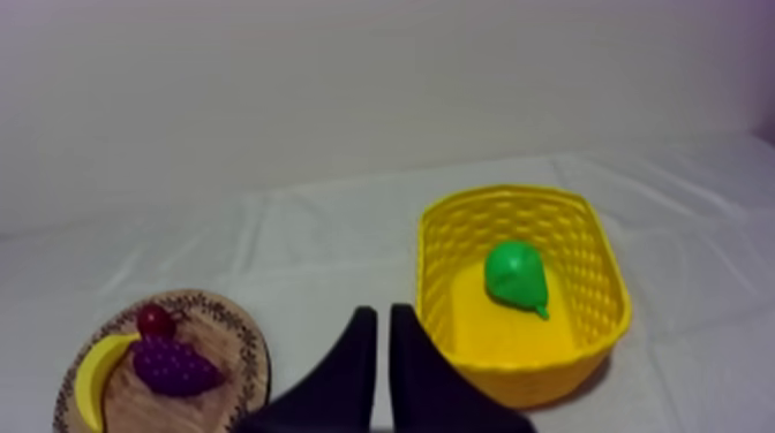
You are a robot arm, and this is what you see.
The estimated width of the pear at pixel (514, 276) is 6 centimeters.
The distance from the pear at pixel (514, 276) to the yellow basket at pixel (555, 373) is 14 centimeters.
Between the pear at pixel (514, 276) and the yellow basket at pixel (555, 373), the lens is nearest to the yellow basket.
